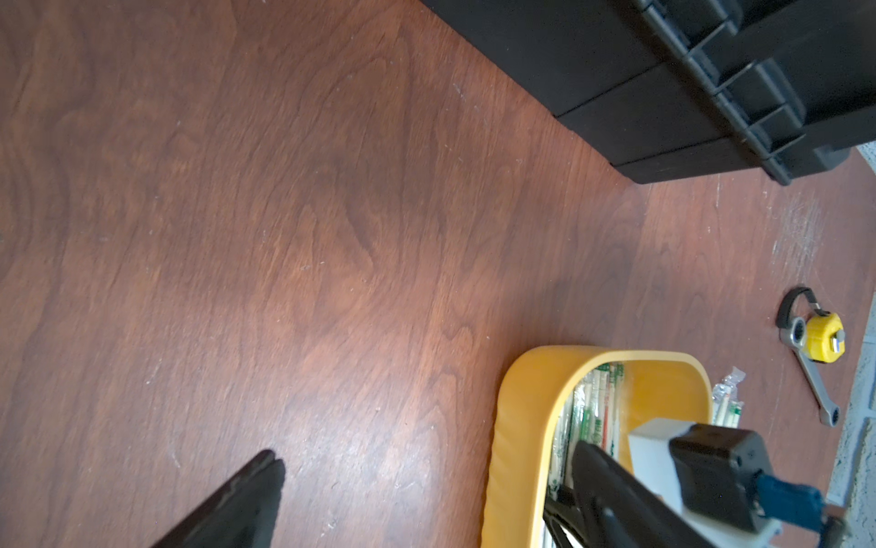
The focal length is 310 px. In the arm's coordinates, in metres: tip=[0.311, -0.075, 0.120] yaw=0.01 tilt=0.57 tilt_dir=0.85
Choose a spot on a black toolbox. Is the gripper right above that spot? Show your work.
Black toolbox: at (749, 63)
Going straight down, the gripper lands at: (365, 355)
Error right in the picture: about 0.149 m
Error up in the picture: about 0.138 m
Picture right, in the arm's axes = (cos(yaw), sin(yaw)) = (cos(0.01), sin(0.01)) = (1.000, 0.010)
Picture up, in the arm's axes = (-sin(yaw), cos(yaw)) = (-0.010, 1.000)
Move = error right * picture right + error up * picture up = 0.149 * (1.000, 0.010) + 0.138 * (-0.010, 1.000) = (0.148, 0.139) m
Goal = tip + move = (0.311, -0.075) + (0.148, 0.139) = (0.459, 0.064) m
Distance to move = sqrt(0.148^2 + 0.139^2) = 0.203 m
Lined up (within 0.02 m)? 0.203 >= 0.02, so no
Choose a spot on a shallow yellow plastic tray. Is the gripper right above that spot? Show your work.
Shallow yellow plastic tray: at (667, 389)
Going straight down, the gripper lands at: (365, 355)
Error right in the picture: about 0.235 m
Error up in the picture: about -0.041 m
Picture right, in the arm's axes = (cos(yaw), sin(yaw)) = (cos(0.01), sin(0.01)) = (1.000, 0.010)
Picture up, in the arm's axes = (-sin(yaw), cos(yaw)) = (-0.010, 1.000)
Move = error right * picture right + error up * picture up = 0.235 * (1.000, 0.010) + (-0.041) * (-0.010, 1.000) = (0.235, -0.039) m
Goal = tip + move = (0.311, -0.075) + (0.235, -0.039) = (0.546, -0.114) m
Distance to move = sqrt(0.235^2 + (-0.039)^2) = 0.238 m
Lined up (within 0.02 m)? 0.238 >= 0.02, so no
